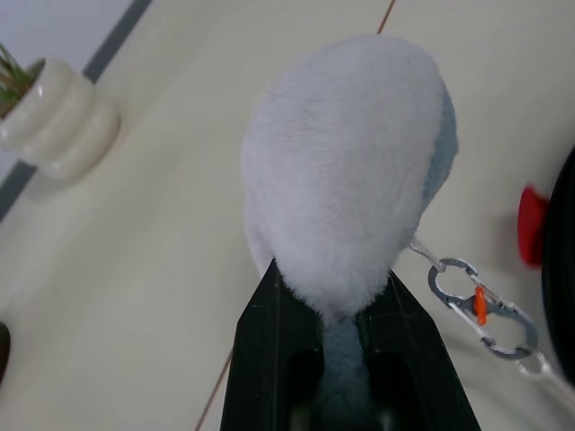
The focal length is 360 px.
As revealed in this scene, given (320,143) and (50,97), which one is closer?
(320,143)

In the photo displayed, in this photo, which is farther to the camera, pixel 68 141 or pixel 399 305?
pixel 68 141

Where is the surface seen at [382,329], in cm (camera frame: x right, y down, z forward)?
(1.7, 2.0, 6.4)

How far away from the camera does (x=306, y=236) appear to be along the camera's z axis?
65 mm

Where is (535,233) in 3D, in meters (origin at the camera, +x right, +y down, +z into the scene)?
(0.079, 0.005, 0.113)

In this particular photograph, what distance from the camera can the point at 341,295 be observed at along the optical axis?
0.066 m

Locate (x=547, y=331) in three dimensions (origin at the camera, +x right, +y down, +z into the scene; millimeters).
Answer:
(74, 33, 101)

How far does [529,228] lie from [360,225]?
0.082 m

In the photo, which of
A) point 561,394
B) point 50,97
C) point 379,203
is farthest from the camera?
point 50,97

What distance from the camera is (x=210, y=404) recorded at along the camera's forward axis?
148mm

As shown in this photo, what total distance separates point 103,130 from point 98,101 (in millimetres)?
25

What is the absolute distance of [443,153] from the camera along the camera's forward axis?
7.3 cm

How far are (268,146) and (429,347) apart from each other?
49 mm

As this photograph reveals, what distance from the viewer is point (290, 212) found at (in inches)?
2.66

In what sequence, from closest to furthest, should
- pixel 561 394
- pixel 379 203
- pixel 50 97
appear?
pixel 379 203, pixel 561 394, pixel 50 97

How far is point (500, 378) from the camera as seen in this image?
101 mm

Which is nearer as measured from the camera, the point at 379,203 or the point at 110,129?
the point at 379,203

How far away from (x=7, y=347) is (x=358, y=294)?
291mm

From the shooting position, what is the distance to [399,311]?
0.220 feet

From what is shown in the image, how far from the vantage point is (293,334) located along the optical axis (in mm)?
62

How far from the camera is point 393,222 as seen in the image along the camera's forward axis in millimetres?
65

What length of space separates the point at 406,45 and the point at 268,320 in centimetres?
6.6
